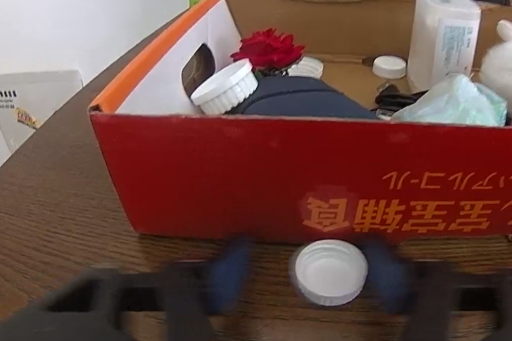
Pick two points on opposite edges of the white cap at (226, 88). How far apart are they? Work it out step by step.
Actual size ≈ 3.7 cm
Edge pixels: (200, 106), (252, 71)
Size in pixels = √((252 - 200)² + (106 - 71)²) = 63 px
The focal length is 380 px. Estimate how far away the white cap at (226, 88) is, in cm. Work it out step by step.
Depth = focal length × actual size / size in pixels = 380 × 3.7 / 63 = 22.3 cm
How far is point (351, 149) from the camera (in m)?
0.135
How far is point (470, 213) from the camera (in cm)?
15.5
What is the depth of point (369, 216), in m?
0.157
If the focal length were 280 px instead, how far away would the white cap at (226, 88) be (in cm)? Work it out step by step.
Depth = focal length × actual size / size in pixels = 280 × 3.7 / 63 = 16.4 cm
